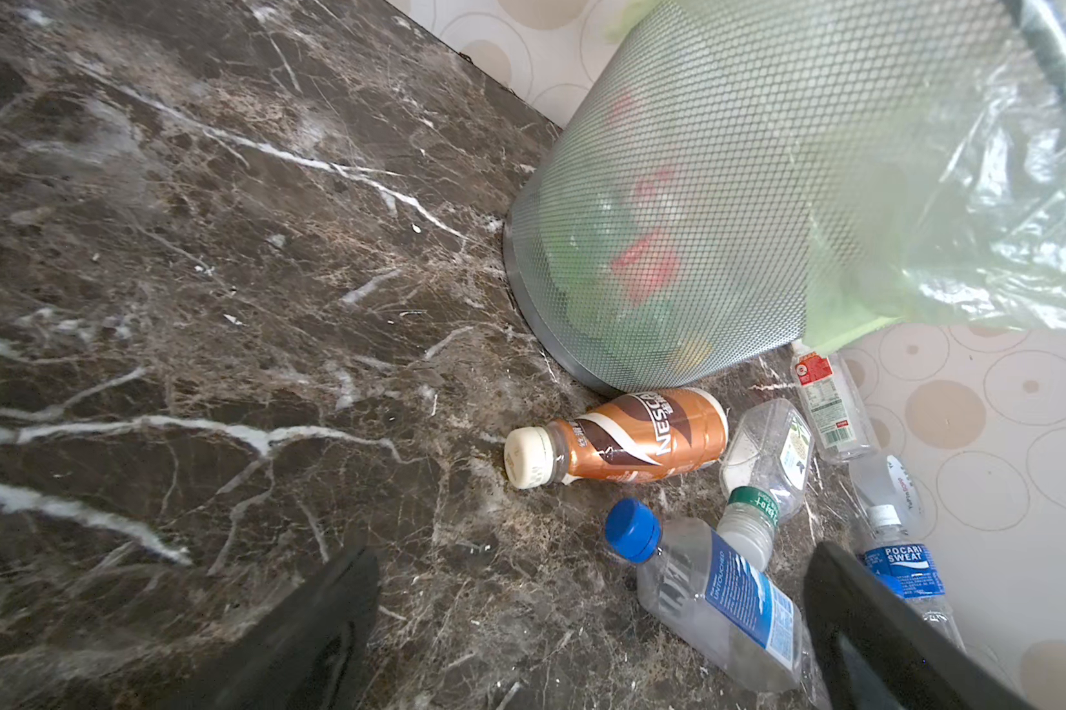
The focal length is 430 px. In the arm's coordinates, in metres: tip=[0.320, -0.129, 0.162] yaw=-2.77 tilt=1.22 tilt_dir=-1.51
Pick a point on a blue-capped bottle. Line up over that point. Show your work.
Blue-capped bottle: at (712, 596)
Spot straight below the gripper: (356, 622)
Offset right in the image ≈ 0.178 m
Offset up in the image ≈ 0.016 m
Image right, in the arm's axes = (cos(yaw), sin(yaw)) = (cos(-2.77), sin(-2.77)) = (-0.932, -0.363)
Image up, in the arm's axes = (-sin(yaw), cos(yaw)) = (0.363, -0.932)
Move = offset right * image right + offset up * image up = 0.178 * (-0.932, -0.363) + 0.016 * (0.363, -0.932) = (-0.160, -0.080) m
Goal = tip + move = (0.320, -0.129) + (-0.160, -0.080) = (0.160, -0.209) m
Length of the move = sqrt((-0.160)^2 + (-0.080)^2) = 0.179 m
Already lined up (within 0.02 m)? 0.179 >= 0.02, so no
